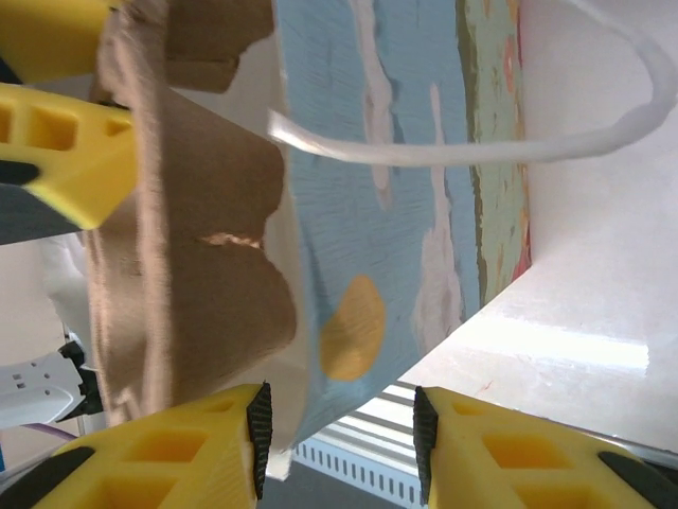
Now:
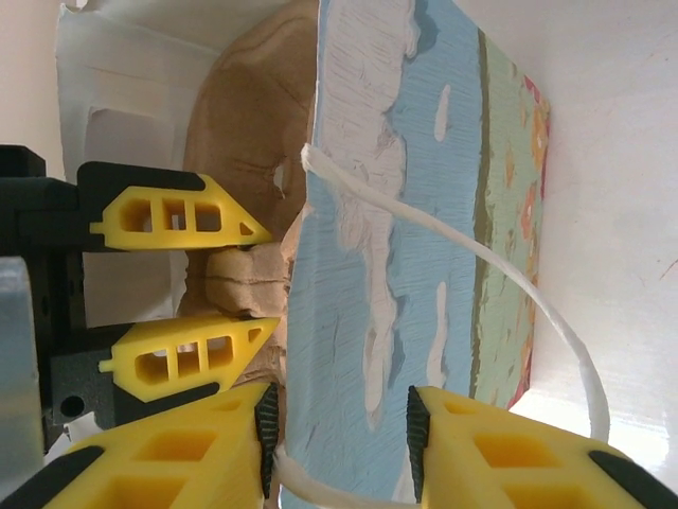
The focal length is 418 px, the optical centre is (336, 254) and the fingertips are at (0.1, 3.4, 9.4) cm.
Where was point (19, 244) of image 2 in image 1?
out of view
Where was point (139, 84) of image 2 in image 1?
out of view
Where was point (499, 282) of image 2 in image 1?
[490, 118]
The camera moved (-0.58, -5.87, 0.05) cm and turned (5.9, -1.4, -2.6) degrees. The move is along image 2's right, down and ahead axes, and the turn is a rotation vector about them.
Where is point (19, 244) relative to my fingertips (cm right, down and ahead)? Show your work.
Same point in image 1: out of view, so can't triangulate
Estimated depth: about 11.5 cm
Right of the camera: about -8.9 cm
Down from the camera: about -0.3 cm
Offset = (right, down, depth) - fingertips = (-8.9, -0.3, 11.5) - (0.1, 3.4, 9.4) = (-9.0, -3.7, 2.1) cm
If I closed now, would that point be between the fingertips? no
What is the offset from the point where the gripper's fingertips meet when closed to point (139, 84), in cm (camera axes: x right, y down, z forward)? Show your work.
Same point in image 1: out of view, so can't triangulate
Estimated depth: about 18.0 cm
Right of the camera = (x - centre x) * depth / focal length = (139 - 336) * 18.0 / 418 = -8.5 cm
Down from the camera = (y - centre y) * depth / focal length = (84 - 254) * 18.0 / 418 = -7.3 cm
Offset = (right, down, depth) - fingertips = (-8.5, -7.3, 18.0) - (0.1, 3.4, 9.4) = (-8.6, -10.7, 8.6) cm
If I closed now, would that point be between the fingertips? no
